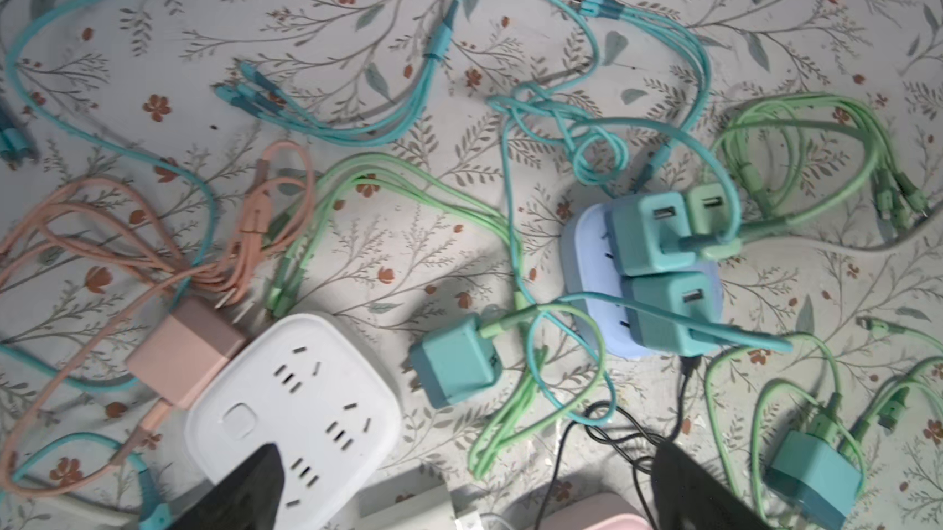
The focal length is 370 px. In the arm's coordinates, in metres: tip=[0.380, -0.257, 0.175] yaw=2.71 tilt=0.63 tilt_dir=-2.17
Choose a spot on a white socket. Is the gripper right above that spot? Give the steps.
White socket: pixel (302, 397)
Spot straight below the gripper: (434, 378)
Error right in the picture ≈ -0.075 m
Error up in the picture ≈ -0.008 m
Picture right, in the arm's axes = (cos(yaw), sin(yaw)) = (cos(2.71), sin(2.71)) = (-0.908, 0.418)
Picture up, in the arm's axes = (-sin(yaw), cos(yaw)) = (-0.418, -0.908)
Move = error right × picture right + error up × picture up = -0.075 × (-0.908, 0.418) + (-0.008) × (-0.418, -0.908) = (0.071, -0.024) m
Target = tip + move = (0.380, -0.257) + (0.071, -0.024) = (0.451, -0.281) m
Distance to move = √(0.071² + (-0.024)²) = 0.075 m
Lined up (within 0.02 m)? 0.075 ≥ 0.02, so no
